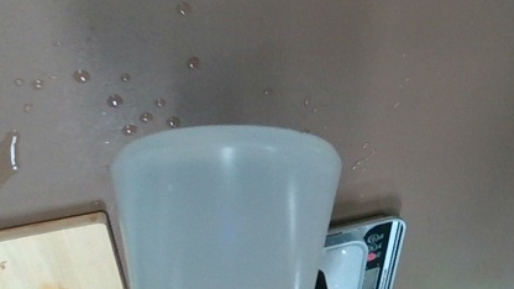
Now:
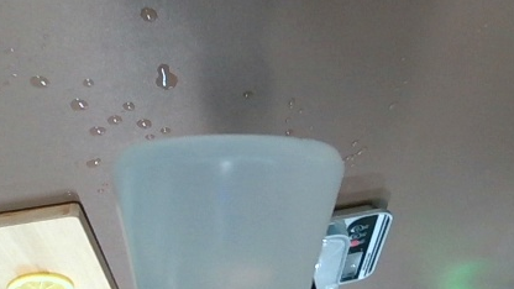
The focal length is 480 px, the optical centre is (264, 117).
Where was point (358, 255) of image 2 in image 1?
[376, 271]
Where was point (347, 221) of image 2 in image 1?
[363, 229]
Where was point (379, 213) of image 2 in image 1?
[393, 219]
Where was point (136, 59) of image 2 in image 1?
[169, 54]
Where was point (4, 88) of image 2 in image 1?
[48, 83]
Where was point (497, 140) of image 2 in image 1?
[494, 142]
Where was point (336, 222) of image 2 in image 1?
[352, 230]
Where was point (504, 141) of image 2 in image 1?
[501, 143]
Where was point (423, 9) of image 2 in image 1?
[417, 6]
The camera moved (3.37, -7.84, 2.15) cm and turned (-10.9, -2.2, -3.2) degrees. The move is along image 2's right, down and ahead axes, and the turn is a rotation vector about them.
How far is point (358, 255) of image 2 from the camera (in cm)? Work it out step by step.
Same point in image 1: (376, 271)
Lens distortion: small
Corrected for the turn = (376, 271) rotated by (10.9, 2.2, 3.2) degrees = (384, 182)
Shift in y = 182 − 255 = -73 px
Pixels from centre = 182 − 117 = 65 px
Depth = (focal length × move down − pixels from centre × move ahead) / shift = (480 × (-7.84) − 65 × 2.15) / (-73) = (-3763.2 − 139.75) / (-73) = -3902.95 / (-73) = 53.5 cm
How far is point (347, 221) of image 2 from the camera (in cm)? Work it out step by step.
Same point in image 1: (363, 229)
Lens distortion: small
Corrected for the turn = (363, 229) rotated by (10.9, 2.2, 3.2) degrees = (376, 142)
Shift in y = 142 − 221 = -79 px
Pixels from centre = 142 − 117 = 25 px
Depth = (focal length × move down − pixels from centre × move ahead) / shift = (480 × (-7.84) − 25 × 2.15) / (-79) = (-3763.2 − 53.75) / (-79) = -3816.95 / (-79) = 48.3 cm
